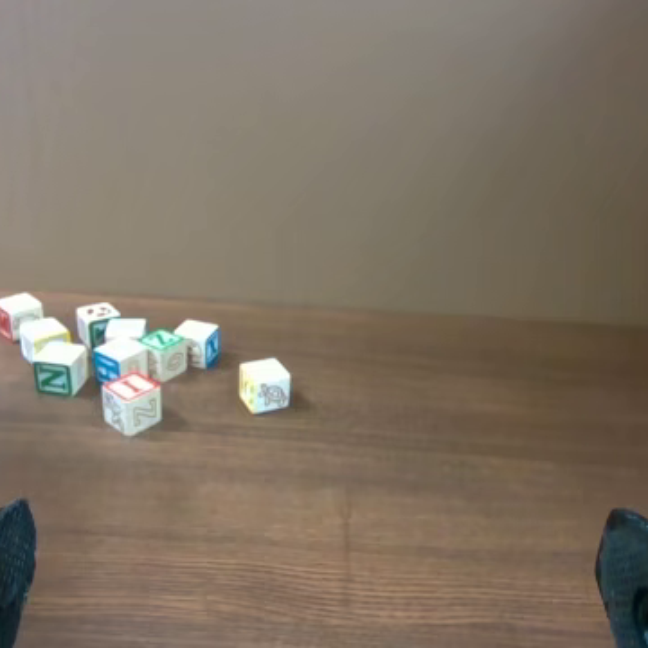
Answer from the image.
hand lateral shift for the pale cube at column 263, row 377: Left 42 mm
fingertip approach distance the pale cube at column 263, row 377: 310 mm
